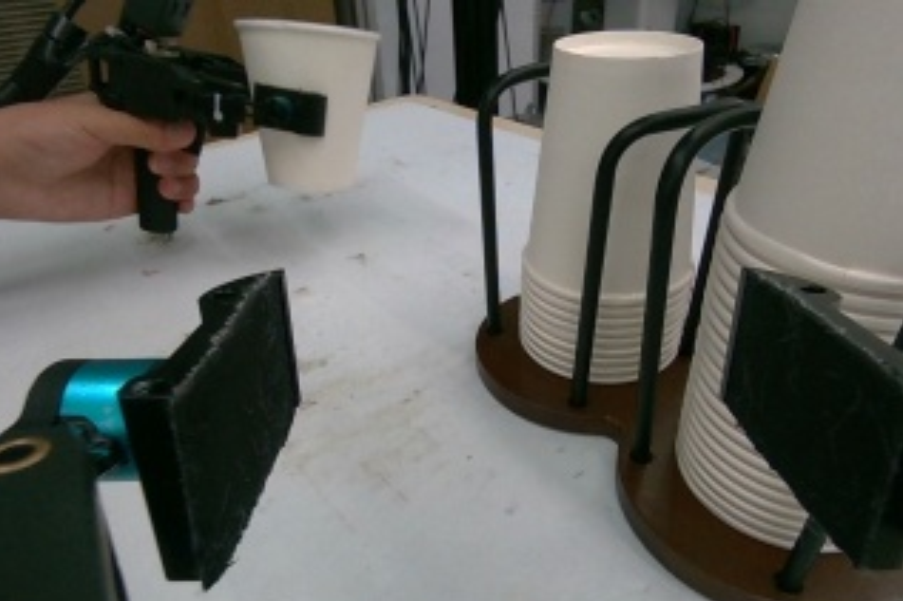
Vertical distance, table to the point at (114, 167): 67 millimeters
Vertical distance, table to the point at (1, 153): 92 millimeters
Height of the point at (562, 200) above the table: 91 millimeters
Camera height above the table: 186 millimeters
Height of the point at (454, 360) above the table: 0 millimeters
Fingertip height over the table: 116 millimeters
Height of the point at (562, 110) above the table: 123 millimeters
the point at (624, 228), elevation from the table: 81 millimeters
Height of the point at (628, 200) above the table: 92 millimeters
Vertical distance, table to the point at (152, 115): 102 millimeters
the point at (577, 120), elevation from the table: 121 millimeters
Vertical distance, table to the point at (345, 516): 0 millimeters
